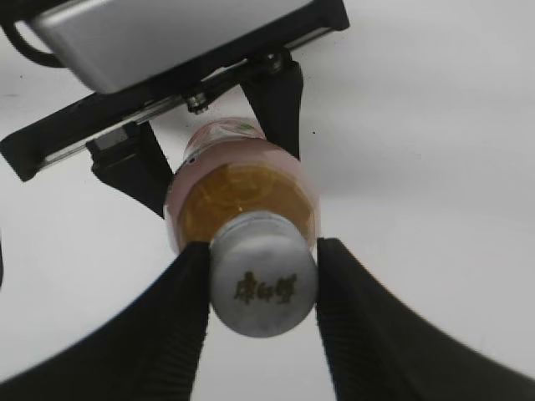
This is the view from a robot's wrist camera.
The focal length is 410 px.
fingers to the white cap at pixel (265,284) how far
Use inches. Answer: Around 0.8 inches to the white cap at pixel (265,284).
